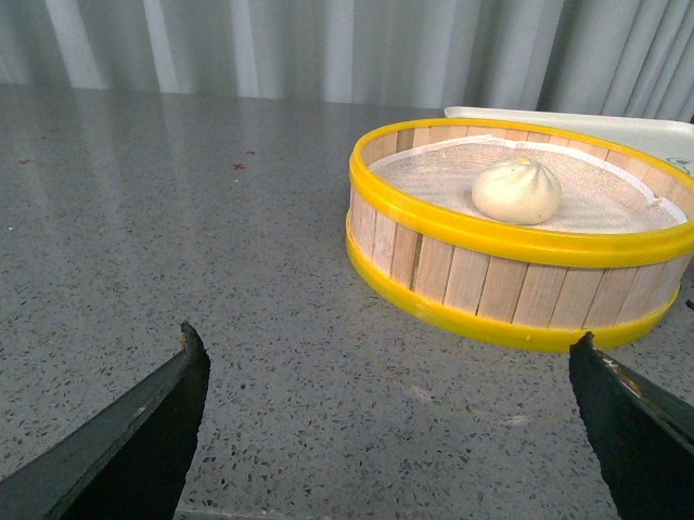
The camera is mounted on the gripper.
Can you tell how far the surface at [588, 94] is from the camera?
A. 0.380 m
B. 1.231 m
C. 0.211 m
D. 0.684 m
D.

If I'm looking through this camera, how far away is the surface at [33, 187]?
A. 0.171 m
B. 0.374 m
B.

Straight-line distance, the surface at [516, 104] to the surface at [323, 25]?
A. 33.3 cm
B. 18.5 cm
A.

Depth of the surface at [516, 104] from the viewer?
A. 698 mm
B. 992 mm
A.

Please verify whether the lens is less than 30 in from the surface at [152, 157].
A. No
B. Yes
B.

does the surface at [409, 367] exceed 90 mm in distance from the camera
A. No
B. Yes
B.

